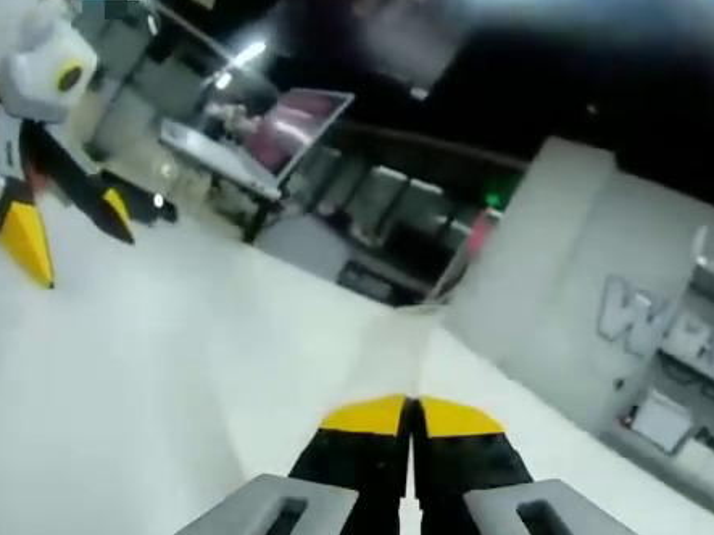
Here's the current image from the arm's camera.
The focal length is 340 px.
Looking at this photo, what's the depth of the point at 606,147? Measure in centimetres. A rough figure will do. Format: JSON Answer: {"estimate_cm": 285}
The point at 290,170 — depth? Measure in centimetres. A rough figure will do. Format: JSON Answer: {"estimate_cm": 64}
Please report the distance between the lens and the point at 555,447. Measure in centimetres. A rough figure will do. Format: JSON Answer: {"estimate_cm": 55}
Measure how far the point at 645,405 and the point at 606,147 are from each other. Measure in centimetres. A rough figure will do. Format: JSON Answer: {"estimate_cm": 277}
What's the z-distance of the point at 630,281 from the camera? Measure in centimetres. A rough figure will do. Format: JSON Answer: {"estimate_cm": 254}
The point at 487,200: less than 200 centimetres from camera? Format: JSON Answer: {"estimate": false}
